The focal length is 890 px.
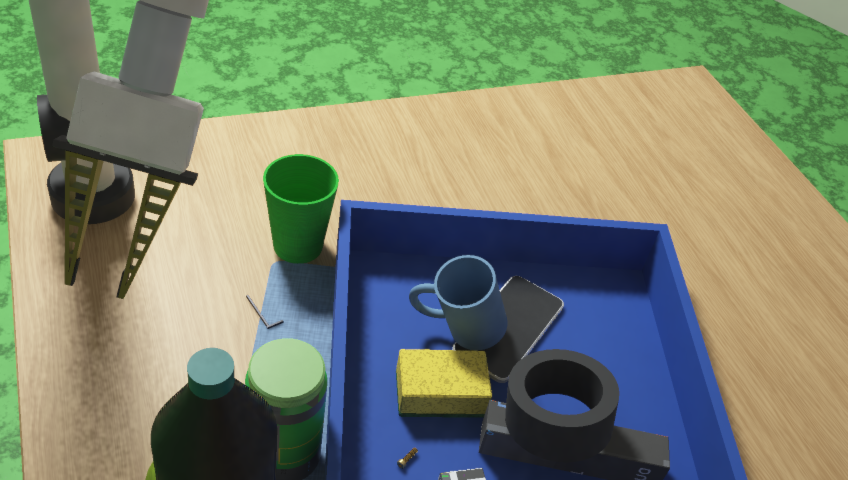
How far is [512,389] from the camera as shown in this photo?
862 millimetres

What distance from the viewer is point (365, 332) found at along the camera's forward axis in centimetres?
100.8

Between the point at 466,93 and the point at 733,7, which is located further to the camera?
the point at 733,7

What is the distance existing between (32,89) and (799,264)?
6.295ft

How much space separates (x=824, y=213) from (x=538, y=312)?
1.649 ft

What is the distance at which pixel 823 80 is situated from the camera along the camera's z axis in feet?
9.331

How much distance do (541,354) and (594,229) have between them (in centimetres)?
23.6

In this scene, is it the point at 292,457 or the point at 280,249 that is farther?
the point at 280,249

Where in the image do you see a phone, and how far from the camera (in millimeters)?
[522, 325], 1036 millimeters

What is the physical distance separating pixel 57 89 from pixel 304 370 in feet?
1.423

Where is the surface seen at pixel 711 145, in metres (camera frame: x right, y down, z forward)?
(0.435, -0.143, 1.351)

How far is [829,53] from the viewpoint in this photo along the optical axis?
2.969m

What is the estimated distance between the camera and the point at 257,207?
112.9cm

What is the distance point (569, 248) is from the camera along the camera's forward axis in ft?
3.623

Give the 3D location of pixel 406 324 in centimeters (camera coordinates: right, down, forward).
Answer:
(-2.0, 9.7, 102.4)

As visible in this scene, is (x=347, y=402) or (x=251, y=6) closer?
(x=347, y=402)

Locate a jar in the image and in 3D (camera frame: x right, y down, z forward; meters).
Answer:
[292, 401], at (-0.113, 0.139, 0.768)

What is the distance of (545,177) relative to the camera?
4.088ft

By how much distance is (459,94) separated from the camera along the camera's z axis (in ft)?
4.451
